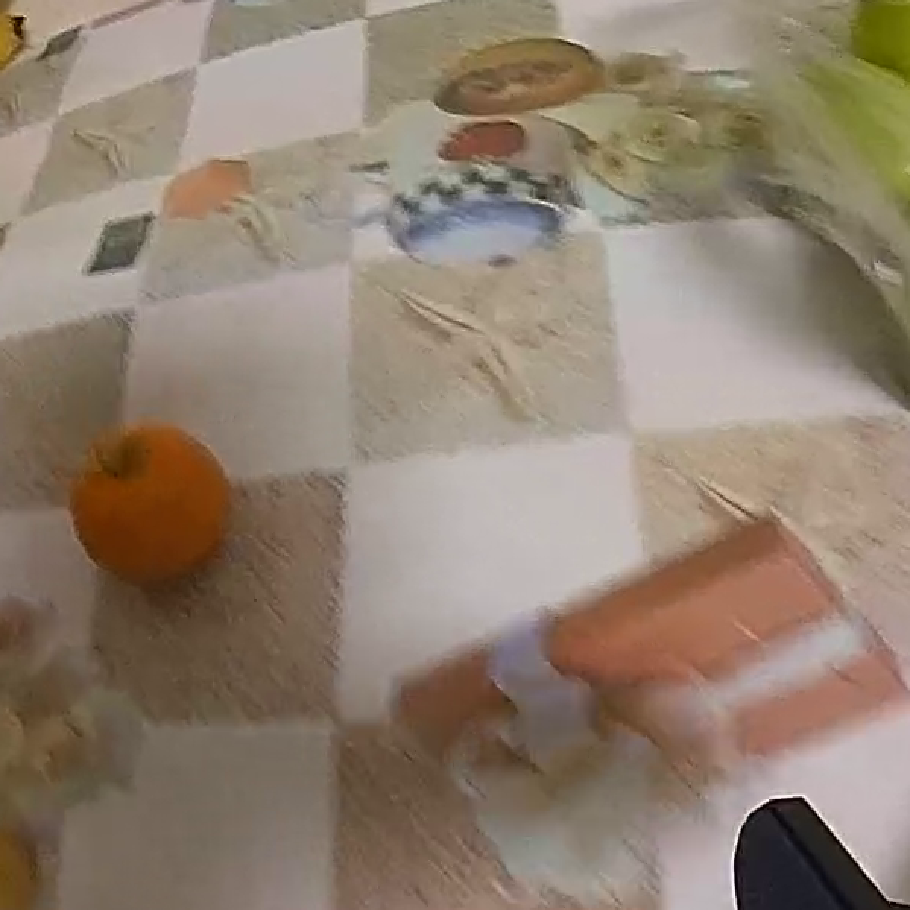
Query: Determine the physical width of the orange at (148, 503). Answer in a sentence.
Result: My estimate is 3.6 cm.
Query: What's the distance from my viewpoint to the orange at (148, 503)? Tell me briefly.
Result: Looks like 19.9 cm.
